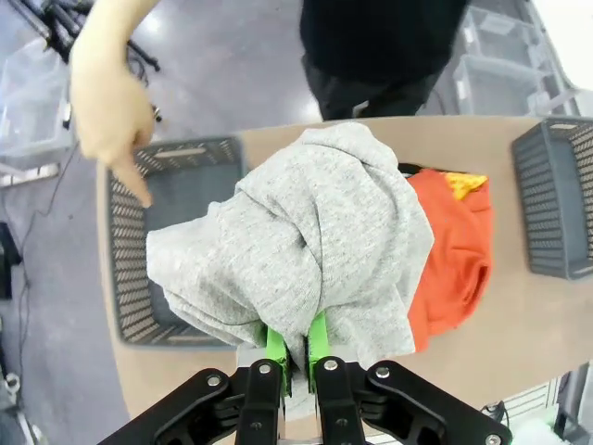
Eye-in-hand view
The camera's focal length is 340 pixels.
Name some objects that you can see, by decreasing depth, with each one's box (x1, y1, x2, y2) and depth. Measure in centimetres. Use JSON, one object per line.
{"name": "clear plastic bin", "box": [0, 81, 69, 157], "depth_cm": 148.0}
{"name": "clear plastic bin", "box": [461, 6, 550, 72], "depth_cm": 147.7}
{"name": "clear plastic bin", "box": [453, 55, 549, 116], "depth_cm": 141.0}
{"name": "black tripod", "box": [8, 0, 161, 121], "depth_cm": 76.3}
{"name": "gray plastic basket", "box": [107, 137, 246, 347], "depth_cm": 57.4}
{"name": "gray plastic basket", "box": [511, 118, 593, 280], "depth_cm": 45.3}
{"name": "orange cloth garment", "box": [409, 170, 493, 351], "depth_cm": 44.3}
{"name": "yellow cloth", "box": [444, 172, 488, 200], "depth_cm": 44.2}

